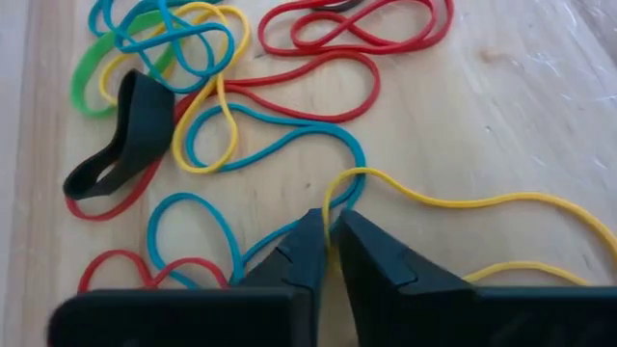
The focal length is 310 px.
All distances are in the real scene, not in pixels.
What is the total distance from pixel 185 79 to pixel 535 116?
0.451ft

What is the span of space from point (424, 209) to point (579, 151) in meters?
0.05

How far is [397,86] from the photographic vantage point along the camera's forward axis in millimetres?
119

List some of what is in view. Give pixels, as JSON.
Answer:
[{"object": "loose rubber bands", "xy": [288, 51]}]

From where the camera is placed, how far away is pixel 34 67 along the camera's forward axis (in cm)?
17.1

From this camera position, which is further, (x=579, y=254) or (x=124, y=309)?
(x=579, y=254)

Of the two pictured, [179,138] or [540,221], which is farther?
[179,138]

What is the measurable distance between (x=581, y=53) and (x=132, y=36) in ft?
0.62

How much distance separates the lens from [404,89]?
119mm

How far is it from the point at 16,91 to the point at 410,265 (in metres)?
0.21

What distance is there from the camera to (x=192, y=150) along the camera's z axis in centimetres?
13.1

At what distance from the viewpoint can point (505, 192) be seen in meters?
0.10

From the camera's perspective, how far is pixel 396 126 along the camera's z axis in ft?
0.38

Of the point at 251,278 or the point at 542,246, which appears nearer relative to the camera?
the point at 251,278

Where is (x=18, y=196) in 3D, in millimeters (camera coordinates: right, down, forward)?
(-136, 11, 147)

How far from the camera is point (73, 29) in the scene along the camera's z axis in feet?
0.57

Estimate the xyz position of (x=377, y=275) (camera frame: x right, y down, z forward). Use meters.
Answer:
(0.016, 0.023, 0.070)

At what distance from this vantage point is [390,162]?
0.366 ft
